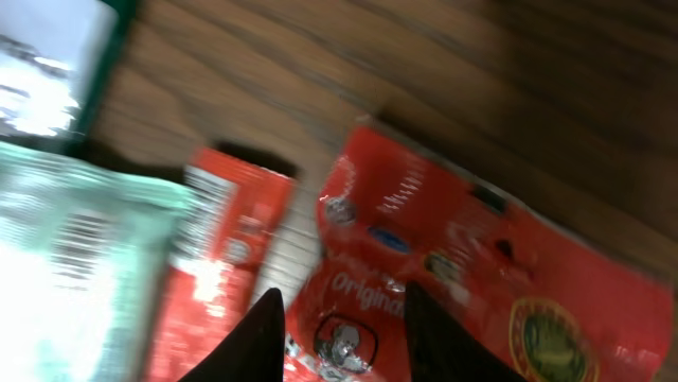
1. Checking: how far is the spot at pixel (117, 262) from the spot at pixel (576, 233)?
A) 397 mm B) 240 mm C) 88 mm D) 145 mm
D)
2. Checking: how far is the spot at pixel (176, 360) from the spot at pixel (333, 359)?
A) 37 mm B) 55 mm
B)
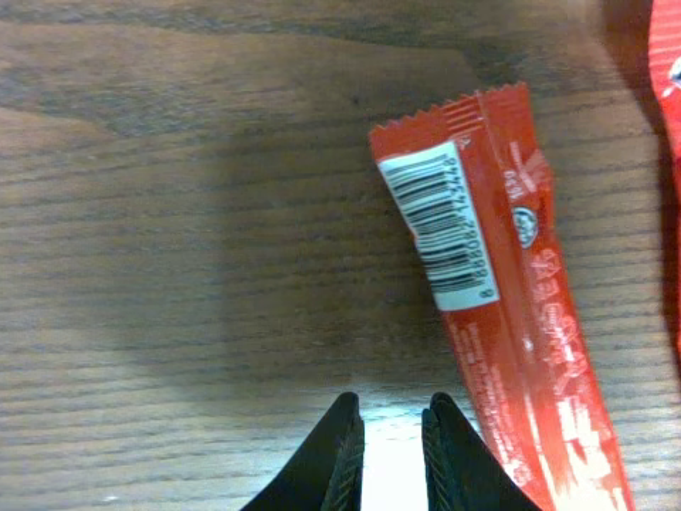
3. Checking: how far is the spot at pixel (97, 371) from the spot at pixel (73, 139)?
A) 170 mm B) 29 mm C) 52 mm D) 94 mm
C)
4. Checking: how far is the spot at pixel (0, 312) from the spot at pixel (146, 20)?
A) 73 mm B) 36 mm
A)
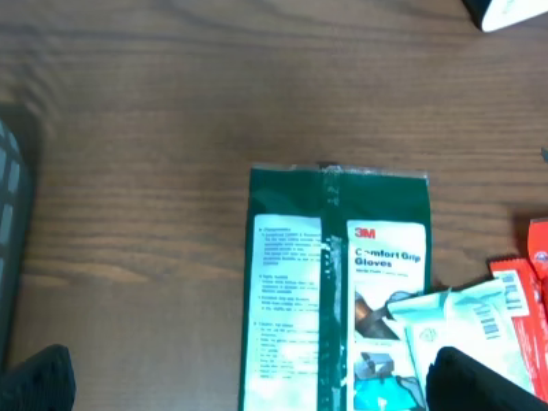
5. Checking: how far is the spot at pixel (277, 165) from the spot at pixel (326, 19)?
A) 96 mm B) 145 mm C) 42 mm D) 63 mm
B)
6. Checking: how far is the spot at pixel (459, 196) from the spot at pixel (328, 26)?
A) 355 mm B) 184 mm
B)
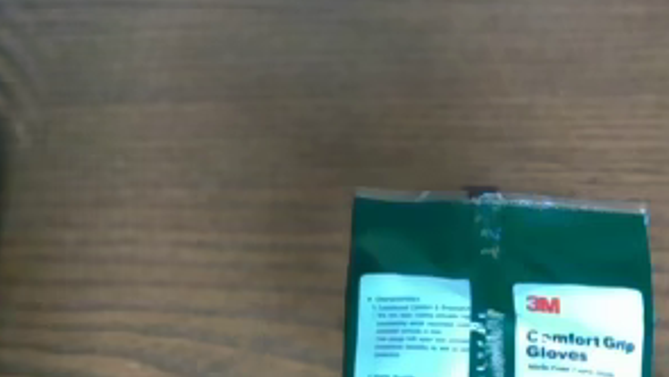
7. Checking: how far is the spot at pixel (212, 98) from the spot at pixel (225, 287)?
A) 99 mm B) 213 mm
A)
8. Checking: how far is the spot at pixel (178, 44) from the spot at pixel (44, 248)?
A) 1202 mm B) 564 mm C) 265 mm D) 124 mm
D)
